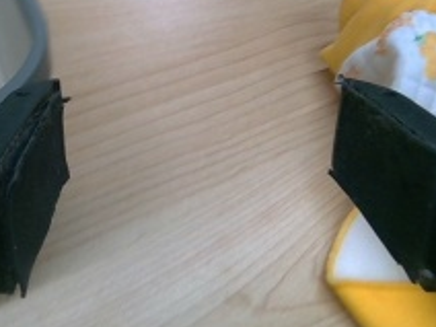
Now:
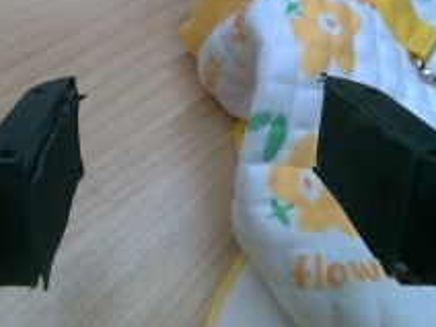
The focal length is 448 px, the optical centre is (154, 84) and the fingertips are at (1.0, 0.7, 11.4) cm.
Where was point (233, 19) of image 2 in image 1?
[375, 42]
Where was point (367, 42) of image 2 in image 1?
out of view
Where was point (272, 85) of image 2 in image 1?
[405, 80]
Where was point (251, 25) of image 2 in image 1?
[391, 45]
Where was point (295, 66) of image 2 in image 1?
[420, 72]
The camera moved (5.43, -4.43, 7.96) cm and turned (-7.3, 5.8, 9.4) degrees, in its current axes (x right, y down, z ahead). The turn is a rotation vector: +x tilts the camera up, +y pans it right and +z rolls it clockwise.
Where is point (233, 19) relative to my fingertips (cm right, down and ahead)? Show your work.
Same point in image 1: (375, 42)
Lens distortion: small
With the camera's turn undone = (375, 42) rotated by (7.3, -5.8, -9.4) degrees = (312, -45)
Disparity in x = 312 − 233 = 79 px
Pixels from centre = 312 − 154 = 158 px
Depth = (focal length × move right − pixels from centre × move ahead) ÷ disparity = (448 × 5.43 − 158 × 7.96) ÷ 79 = (2432.64 − 1257.68) ÷ 79 = 1174.96 ÷ 79 = 14.9 cm
Right of the camera = (x − centre x) × depth ÷ focal length = (233 − 154) × 14.9 ÷ 448 = 2.6 cm
Down from the camera = (y − centre y) × depth ÷ focal length = (19 − 84) × 14.9 ÷ 448 = -2.2 cm
Offset = (right, down, depth) − fingertips = (2.6, -2.2, 14.9) − (1.0, 0.7, 11.4) = (1.6, -2.9, 3.5) cm
Would closing now pinch that exact spot? no
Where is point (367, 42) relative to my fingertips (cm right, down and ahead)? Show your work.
Same point in image 1: out of view, so can't triangulate
Estimated depth ≈ 14.5 cm
Right of the camera = (x − centre x) × depth ÷ focal length = (367 − 154) × 14.5 ÷ 448 = 6.9 cm
Down from the camera = (y − centre y) × depth ÷ focal length = (42 − 84) × 14.5 ÷ 448 = -1.4 cm
Offset = (right, down, depth) − fingertips = (6.9, -1.4, 14.5) − (1.0, 0.7, 11.4) = (5.9, -2.1, 3.1) cm
Would closing now pinch that exact spot? no
